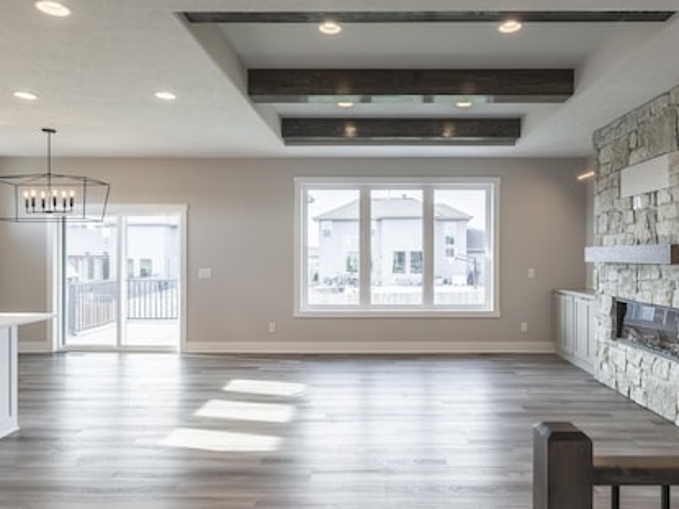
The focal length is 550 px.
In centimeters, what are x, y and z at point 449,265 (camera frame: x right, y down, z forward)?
(156, 16, 757)

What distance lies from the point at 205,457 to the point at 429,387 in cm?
255

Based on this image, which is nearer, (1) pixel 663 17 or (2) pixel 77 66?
(1) pixel 663 17

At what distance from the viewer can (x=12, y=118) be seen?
5712 mm

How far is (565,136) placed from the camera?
606 cm

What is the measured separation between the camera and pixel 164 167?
25.6 feet

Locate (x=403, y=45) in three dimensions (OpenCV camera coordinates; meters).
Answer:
(0.51, -1.63, 4.24)

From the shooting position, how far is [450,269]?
7563 mm

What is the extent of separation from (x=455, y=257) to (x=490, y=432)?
12.3 feet

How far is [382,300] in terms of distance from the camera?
25.0 ft

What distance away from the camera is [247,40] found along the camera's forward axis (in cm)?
420

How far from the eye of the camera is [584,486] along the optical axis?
1.09 metres

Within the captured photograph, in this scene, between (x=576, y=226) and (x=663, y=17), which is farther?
(x=576, y=226)

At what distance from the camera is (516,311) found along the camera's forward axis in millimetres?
7352

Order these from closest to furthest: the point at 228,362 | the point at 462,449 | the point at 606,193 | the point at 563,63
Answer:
1. the point at 462,449
2. the point at 563,63
3. the point at 606,193
4. the point at 228,362

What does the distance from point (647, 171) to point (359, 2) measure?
317cm

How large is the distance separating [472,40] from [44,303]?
22.1 ft

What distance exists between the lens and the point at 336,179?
760cm

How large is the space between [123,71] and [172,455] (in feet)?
9.03

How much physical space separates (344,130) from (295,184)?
58.7 inches

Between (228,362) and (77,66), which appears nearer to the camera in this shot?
(77,66)

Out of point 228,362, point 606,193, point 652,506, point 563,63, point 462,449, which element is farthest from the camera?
point 228,362

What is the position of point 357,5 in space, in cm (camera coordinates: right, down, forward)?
(11, -134, 297)
